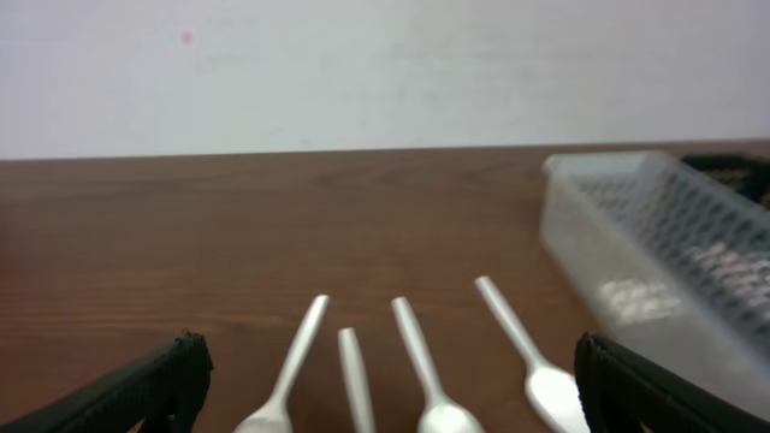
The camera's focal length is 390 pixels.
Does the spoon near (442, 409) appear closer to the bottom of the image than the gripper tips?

Yes

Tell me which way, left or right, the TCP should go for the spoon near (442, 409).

Right

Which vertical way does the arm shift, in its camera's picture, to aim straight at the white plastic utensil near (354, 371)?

Down

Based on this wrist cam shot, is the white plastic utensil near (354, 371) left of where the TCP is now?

Yes

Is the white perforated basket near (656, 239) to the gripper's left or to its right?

Right

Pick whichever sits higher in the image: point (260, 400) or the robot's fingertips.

The robot's fingertips

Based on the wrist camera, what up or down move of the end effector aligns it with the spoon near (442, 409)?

Down 151 mm

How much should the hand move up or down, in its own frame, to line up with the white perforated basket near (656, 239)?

Down 121 mm

